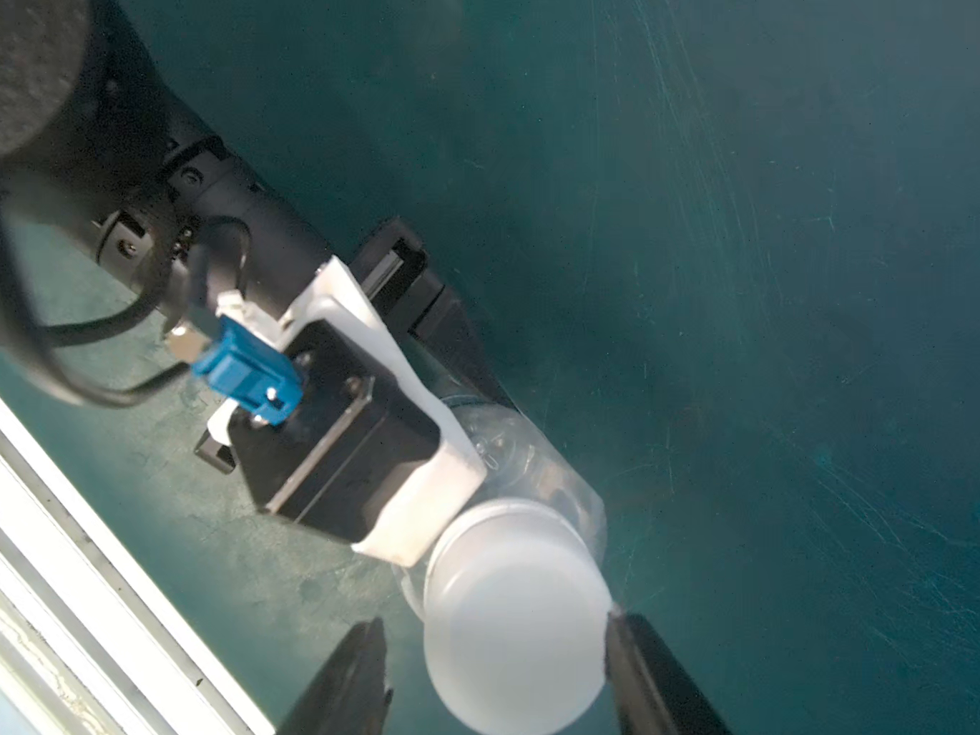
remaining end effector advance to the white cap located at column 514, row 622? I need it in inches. Still 0.4 inches.
